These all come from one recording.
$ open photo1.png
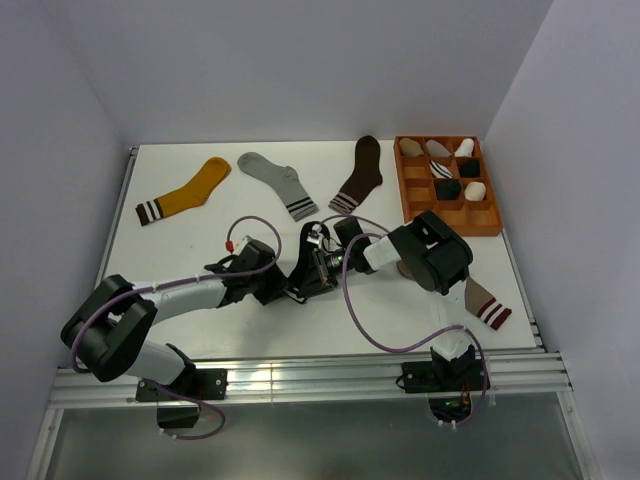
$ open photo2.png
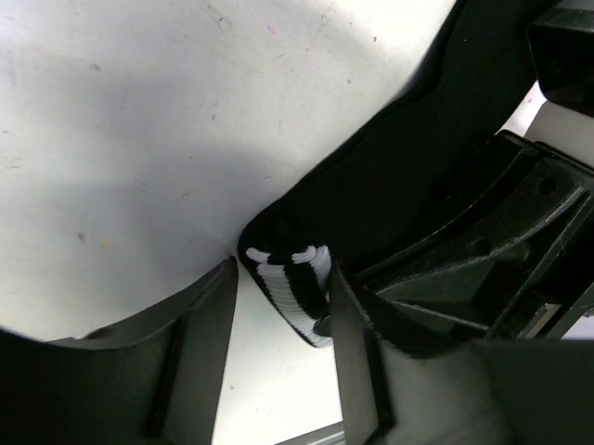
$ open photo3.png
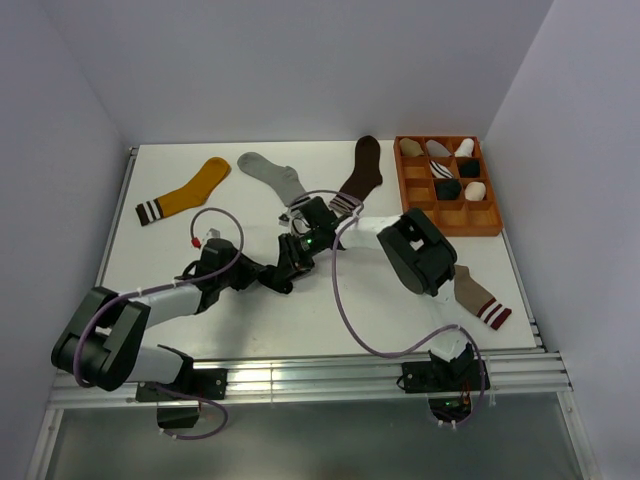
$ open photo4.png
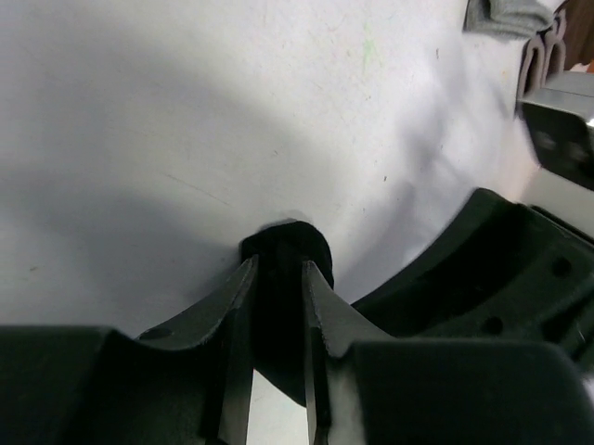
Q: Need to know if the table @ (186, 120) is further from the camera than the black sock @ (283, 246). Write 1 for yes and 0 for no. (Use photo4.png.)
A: 0
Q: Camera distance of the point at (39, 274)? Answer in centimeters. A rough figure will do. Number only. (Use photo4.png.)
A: 10
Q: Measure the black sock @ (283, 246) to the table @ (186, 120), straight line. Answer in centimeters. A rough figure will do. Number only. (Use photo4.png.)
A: 7
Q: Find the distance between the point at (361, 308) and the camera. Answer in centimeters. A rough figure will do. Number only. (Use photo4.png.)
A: 19
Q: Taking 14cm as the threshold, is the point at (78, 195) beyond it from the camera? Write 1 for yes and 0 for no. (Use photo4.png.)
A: 0
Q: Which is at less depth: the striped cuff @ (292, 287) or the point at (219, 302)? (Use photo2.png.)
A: point at (219, 302)
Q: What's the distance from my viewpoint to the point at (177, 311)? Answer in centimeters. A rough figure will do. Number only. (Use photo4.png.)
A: 14
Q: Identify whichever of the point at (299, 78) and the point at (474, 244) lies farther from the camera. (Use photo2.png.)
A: point at (474, 244)
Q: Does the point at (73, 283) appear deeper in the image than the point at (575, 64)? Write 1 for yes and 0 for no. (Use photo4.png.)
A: 0
